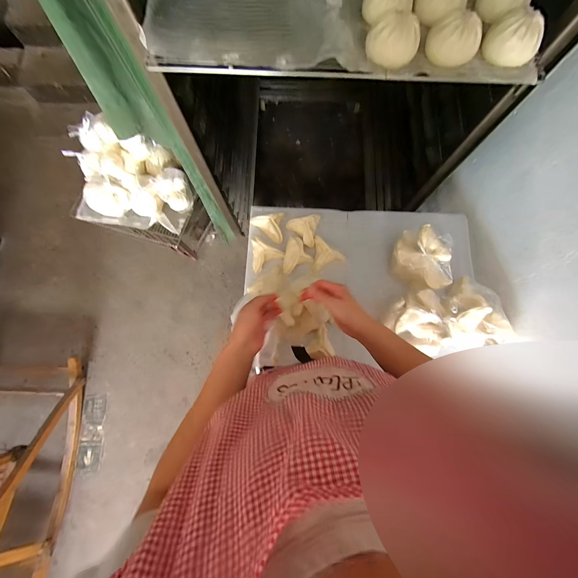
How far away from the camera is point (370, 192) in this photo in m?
1.388

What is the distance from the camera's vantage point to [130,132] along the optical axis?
72.2 centimetres

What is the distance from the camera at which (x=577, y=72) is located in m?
0.524

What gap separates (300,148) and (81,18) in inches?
52.33

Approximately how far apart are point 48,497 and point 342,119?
8.990 ft

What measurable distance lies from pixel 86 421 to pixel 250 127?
173.8cm

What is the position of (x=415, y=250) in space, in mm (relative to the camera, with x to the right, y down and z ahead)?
(349, -107, 686)

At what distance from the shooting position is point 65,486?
3.955 feet

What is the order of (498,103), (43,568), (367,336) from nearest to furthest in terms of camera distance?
(367,336) → (498,103) → (43,568)

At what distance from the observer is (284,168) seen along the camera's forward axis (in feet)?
4.913

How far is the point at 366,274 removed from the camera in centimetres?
81.7

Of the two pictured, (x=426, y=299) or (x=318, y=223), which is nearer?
(x=426, y=299)

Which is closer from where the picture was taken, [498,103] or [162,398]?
[498,103]

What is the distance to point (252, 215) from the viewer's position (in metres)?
0.816

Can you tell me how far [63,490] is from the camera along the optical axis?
120.9cm

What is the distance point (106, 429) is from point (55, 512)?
38.7 centimetres

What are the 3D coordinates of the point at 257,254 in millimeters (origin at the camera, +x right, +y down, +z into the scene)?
(-95, -102, 747)

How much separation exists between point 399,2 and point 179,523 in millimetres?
737

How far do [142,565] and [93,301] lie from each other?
1.673 m

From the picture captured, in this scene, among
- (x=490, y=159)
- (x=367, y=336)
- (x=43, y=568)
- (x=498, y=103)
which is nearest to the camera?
(x=367, y=336)

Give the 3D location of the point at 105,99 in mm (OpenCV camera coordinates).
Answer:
(-461, -475, 625)

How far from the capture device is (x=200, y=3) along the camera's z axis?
0.483 m

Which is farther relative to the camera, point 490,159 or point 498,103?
point 490,159
